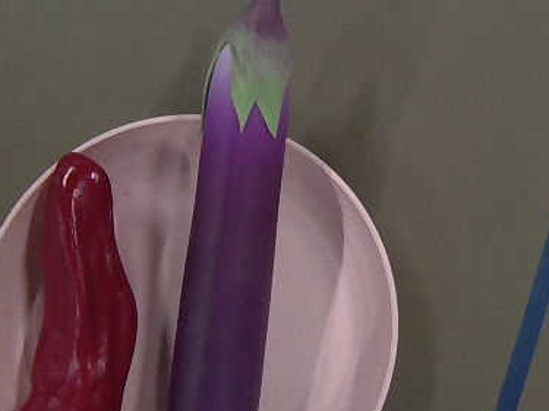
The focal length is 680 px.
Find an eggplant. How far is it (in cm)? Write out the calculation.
Position in the image: (218, 353)
Opposite edges: (188, 252), (272, 262)
Size in the image = √((272 − 188)² + (262 − 252)²) = 85 px
True size ≈ 3.7 cm
Depth = focal length × true size ÷ size in the image = 680 × 3.7 ÷ 85 = 29.6 cm
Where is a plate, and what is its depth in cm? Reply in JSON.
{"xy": [333, 315], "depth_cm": 33.8}
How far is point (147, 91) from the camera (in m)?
0.357
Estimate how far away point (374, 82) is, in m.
0.356
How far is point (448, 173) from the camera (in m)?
0.350
